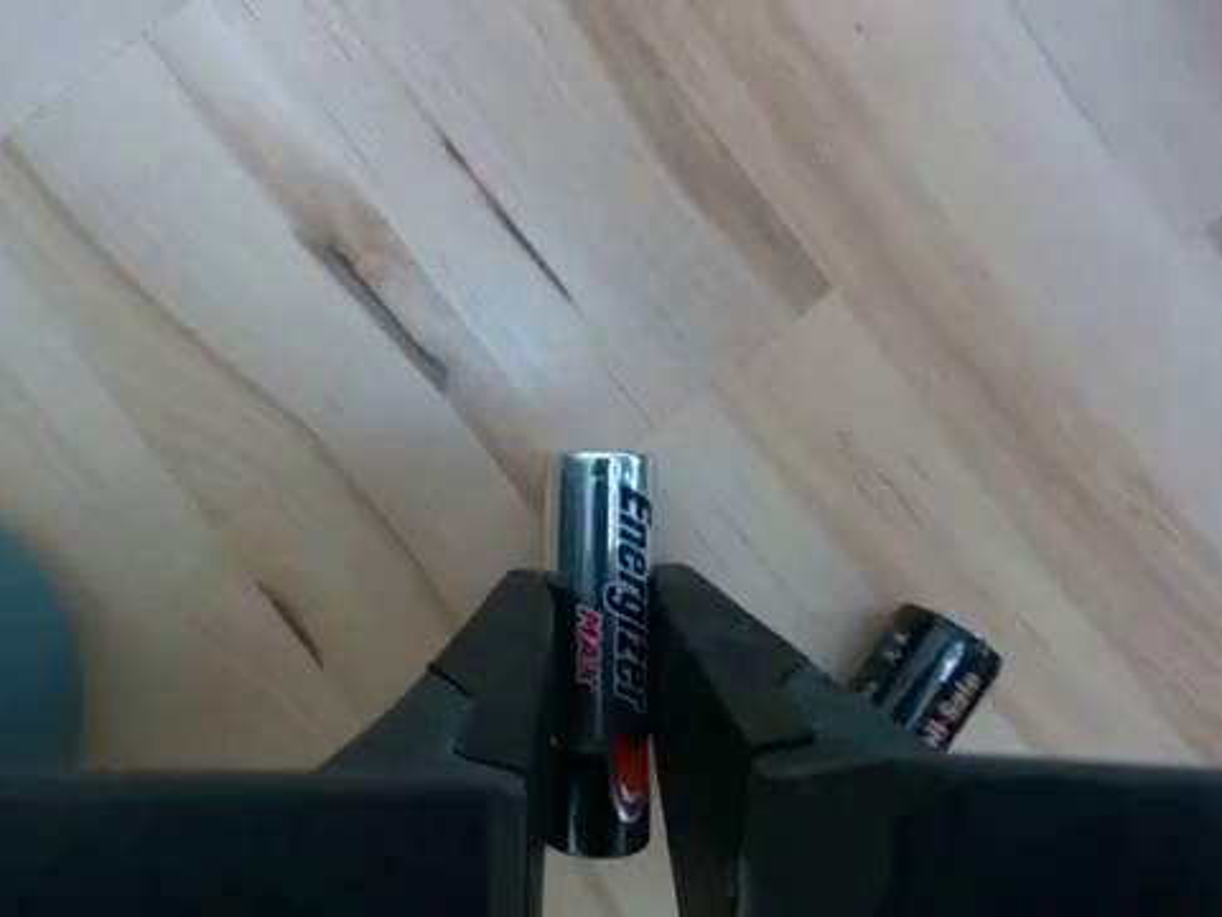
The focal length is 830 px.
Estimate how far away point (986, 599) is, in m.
0.111
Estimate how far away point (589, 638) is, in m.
0.093
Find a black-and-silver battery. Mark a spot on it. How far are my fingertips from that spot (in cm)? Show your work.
Where the fingertips would meet: at (577, 601), depth ≈ 10.9 cm
Black-and-silver battery: at (602, 482), depth ≈ 9.7 cm
Forward = object depth − fingertip depth = 9.7 − 10.9 = -1.2 cm
Right of the fingertips ≈ 0.2 cm
Down from the fingertips ≈ -1.6 cm
Total distance = √(forward² + right² + down²) = √((-1.2)² + 0.2² + (-1.6)²) = 2.0 cm
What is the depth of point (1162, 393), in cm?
11.2
